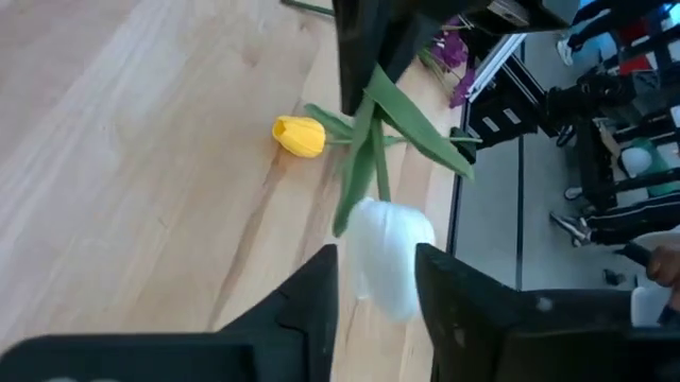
Where along the depth axis is the point at column 36, row 69, counting from the camera? Answer: 8.1 inches
Distance between the point at column 78, row 289 and the point at column 39, row 62 please Answer: 5.5 inches
checking depth order, the point at column 565, row 242 or the point at column 480, row 203 nearer the camera? Answer: the point at column 480, row 203
What's the range from the camera to the point at column 75, row 97? Answer: 8.4 inches
distance from camera to the point at column 298, row 114? Answer: 12.5 inches
Distance, the point at column 36, row 69 to the point at column 75, row 97? Answer: 0.9 inches
Work out how far the point at column 39, row 62 is from the camera's viewpoint. Answer: 8.2 inches
Camera distance of the point at column 78, row 289? Answer: 7.6 inches
